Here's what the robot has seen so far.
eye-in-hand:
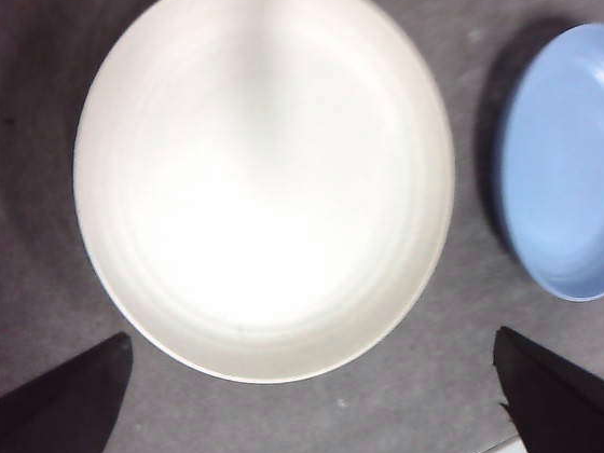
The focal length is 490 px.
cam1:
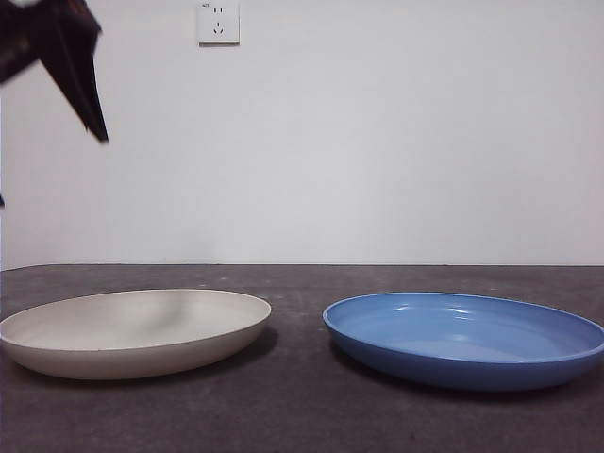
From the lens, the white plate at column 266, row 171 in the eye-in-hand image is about 10.3 in away.
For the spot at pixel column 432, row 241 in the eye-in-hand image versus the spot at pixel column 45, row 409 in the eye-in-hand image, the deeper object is the spot at pixel column 432, row 241 in the eye-in-hand image.
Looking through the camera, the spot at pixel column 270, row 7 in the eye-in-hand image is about 9.6 in away.
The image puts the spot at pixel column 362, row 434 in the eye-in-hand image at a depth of 12.2 in.
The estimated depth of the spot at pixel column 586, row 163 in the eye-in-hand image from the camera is 14.6 in.
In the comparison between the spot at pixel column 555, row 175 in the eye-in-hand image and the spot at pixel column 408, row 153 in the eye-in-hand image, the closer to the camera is the spot at pixel column 408, row 153 in the eye-in-hand image.
